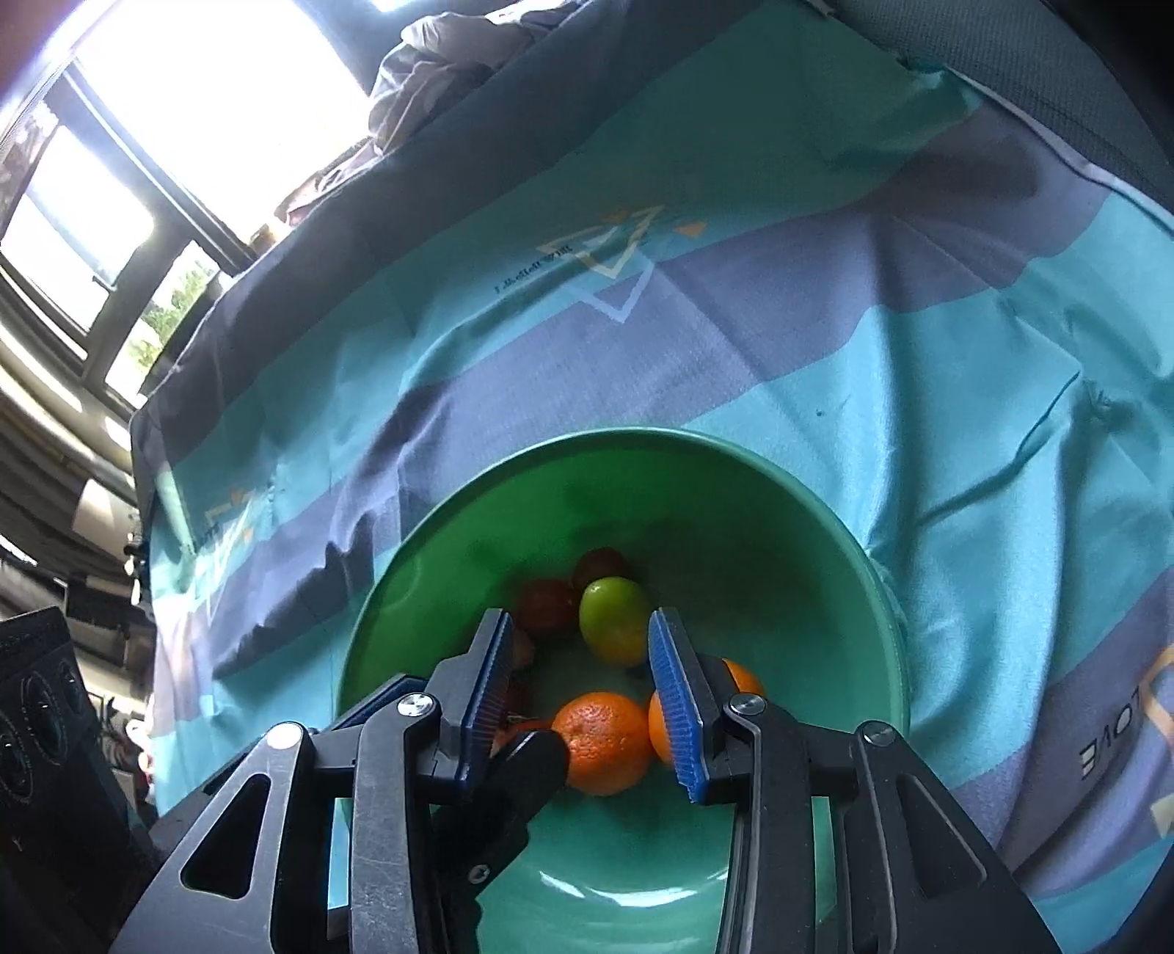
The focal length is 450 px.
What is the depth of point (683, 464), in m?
0.16
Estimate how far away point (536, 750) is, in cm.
8.9
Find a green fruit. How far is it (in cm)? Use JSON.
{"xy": [613, 607], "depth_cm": 17.6}
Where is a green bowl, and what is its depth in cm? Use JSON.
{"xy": [723, 538], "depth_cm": 17.9}
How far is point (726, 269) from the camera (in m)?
0.30
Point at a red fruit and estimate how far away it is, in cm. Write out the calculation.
Location: (605, 561)
Edge pixels: (572, 576), (626, 560)
Apparent size = √((626 − 572)² + (576 − 560)²) = 56 px
True size ≈ 2.6 cm
Depth = focal length × true size ÷ apparent size = 450 × 2.6 ÷ 56 = 20.9 cm
